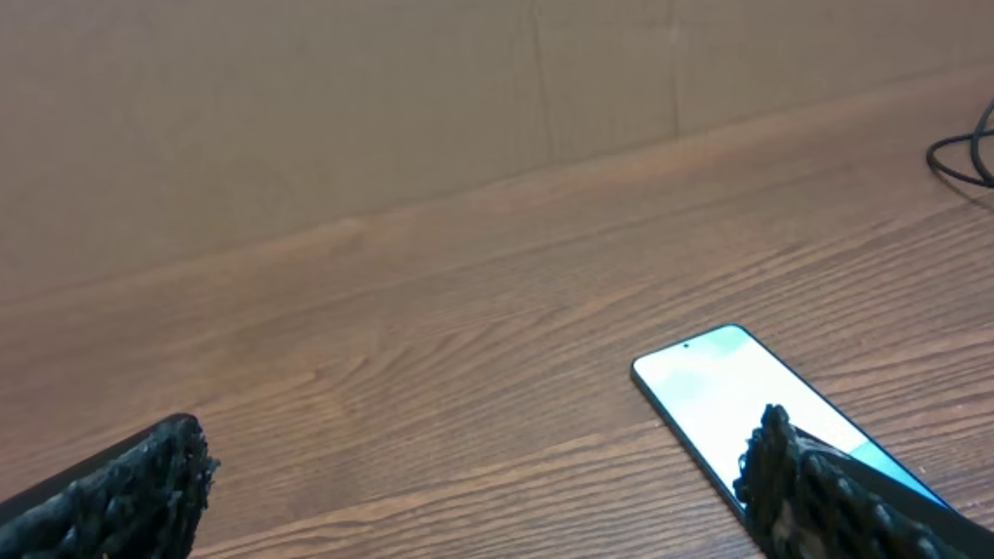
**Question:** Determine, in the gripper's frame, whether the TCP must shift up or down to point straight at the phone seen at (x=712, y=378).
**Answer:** down

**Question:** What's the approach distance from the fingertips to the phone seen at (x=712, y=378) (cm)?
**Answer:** 18 cm

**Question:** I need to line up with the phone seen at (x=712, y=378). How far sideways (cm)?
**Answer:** right: 13 cm

